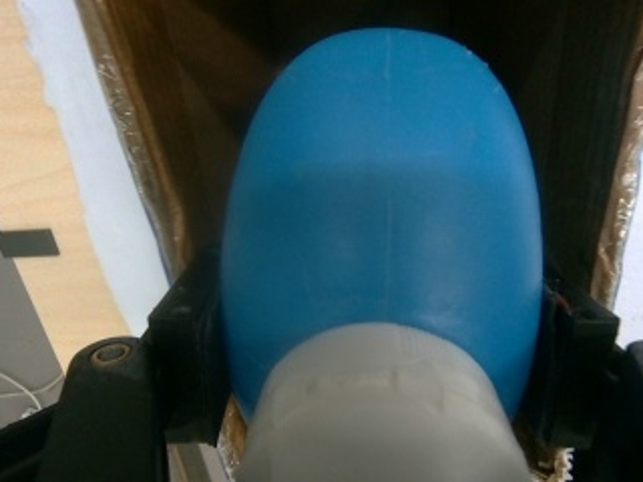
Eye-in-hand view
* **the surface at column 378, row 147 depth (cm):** 7.0
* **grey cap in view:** Yes.
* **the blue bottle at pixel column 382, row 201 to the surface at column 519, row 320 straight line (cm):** 3.1
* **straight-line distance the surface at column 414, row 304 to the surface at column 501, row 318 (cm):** 1.6
